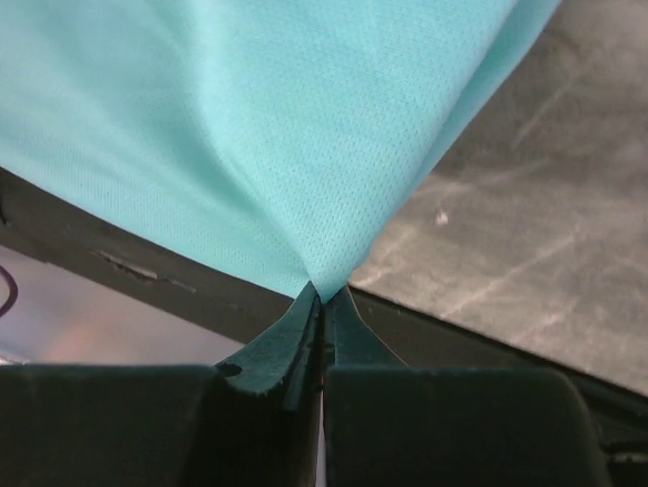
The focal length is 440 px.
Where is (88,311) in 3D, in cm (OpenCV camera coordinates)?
(-24.3, 7.0, 46.1)

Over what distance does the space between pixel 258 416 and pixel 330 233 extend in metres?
0.09

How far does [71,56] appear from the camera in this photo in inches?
6.53

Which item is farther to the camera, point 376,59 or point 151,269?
point 151,269

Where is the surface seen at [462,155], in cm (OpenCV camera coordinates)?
(5.7, -3.6, 17.8)

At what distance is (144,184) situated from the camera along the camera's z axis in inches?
6.18

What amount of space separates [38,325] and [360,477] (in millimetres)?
660

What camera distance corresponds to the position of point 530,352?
243 millimetres

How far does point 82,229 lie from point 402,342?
256mm

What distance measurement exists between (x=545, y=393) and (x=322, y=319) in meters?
0.08

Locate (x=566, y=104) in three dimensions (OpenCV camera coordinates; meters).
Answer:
(0.085, -0.049, 0.148)

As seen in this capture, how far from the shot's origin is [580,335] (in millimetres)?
219

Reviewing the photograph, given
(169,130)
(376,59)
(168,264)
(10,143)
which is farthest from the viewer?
(168,264)

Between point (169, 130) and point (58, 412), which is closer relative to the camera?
point (58, 412)

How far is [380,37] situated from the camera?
0.12 metres

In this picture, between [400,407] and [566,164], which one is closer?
[400,407]

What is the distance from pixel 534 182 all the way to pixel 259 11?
12.2cm

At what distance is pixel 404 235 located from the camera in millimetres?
221

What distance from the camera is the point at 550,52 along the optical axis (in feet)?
0.46

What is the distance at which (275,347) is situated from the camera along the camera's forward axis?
0.09 m

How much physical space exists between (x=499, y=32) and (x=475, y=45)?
10 millimetres

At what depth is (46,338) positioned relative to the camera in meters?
0.59

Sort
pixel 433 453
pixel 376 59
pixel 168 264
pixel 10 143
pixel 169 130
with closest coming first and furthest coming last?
pixel 433 453 < pixel 376 59 < pixel 169 130 < pixel 10 143 < pixel 168 264
